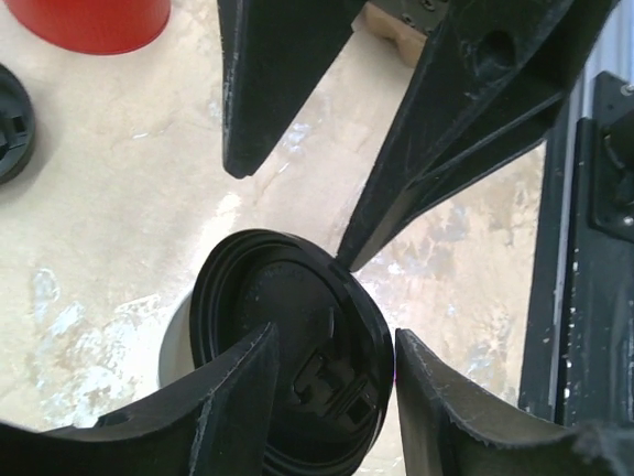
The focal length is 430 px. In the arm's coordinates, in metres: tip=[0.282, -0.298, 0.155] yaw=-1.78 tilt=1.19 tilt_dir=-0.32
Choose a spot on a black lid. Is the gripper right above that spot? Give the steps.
Black lid: pixel (260, 278)
Spot straight below the gripper: (335, 339)
Error right in the image ≈ -0.026 m
Error up in the image ≈ 0.025 m
Image right, in the arm's axes = (cos(yaw), sin(yaw)) = (cos(-1.78), sin(-1.78)) = (-0.208, -0.978)
Image up, in the arm's axes = (-sin(yaw), cos(yaw)) = (0.978, -0.208)
Move = error right · image right + error up · image up = -0.026 · (-0.208, -0.978) + 0.025 · (0.978, -0.208) = (0.030, 0.020) m
Goal = tip + move = (0.282, -0.298) + (0.030, 0.020) = (0.312, -0.278) m
Length of the move = √(0.030² + 0.020²) = 0.036 m
Lined up (within 0.02 m)? 0.036 ≥ 0.02, so no
